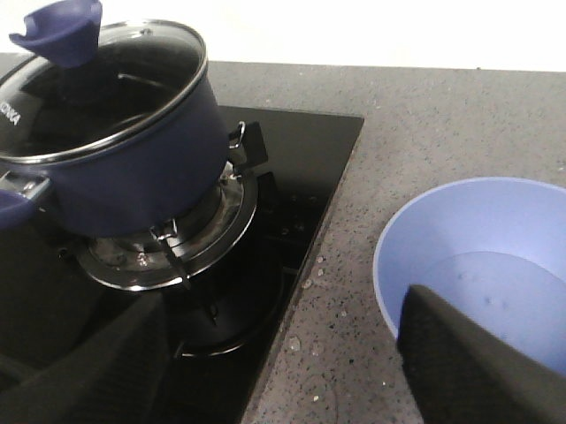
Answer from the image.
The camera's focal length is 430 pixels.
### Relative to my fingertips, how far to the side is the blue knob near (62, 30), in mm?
Close to 141 mm left.

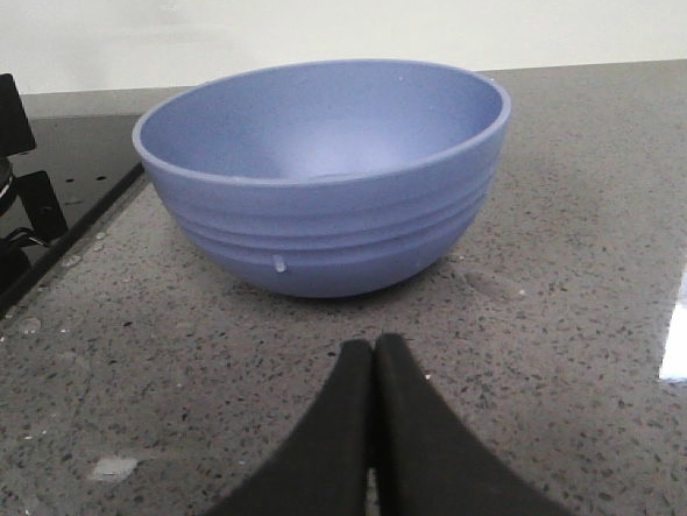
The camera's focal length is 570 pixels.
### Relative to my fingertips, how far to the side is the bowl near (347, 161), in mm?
Close to 14 mm left.

